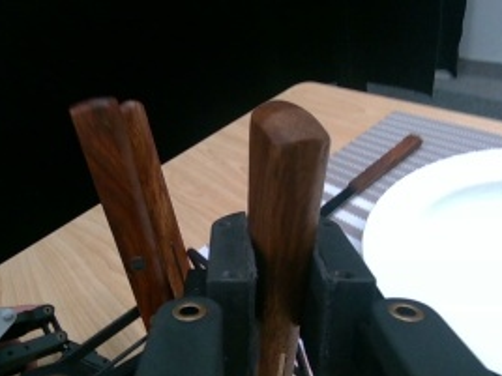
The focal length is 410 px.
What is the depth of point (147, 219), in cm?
15.6
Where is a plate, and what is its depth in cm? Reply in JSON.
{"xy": [499, 236], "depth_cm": 30.1}
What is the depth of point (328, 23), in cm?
150.0
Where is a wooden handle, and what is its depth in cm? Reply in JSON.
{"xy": [278, 251], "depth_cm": 7.9}
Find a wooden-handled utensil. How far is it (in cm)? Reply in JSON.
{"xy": [113, 124], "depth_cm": 14.0}
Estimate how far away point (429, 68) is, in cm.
133.6
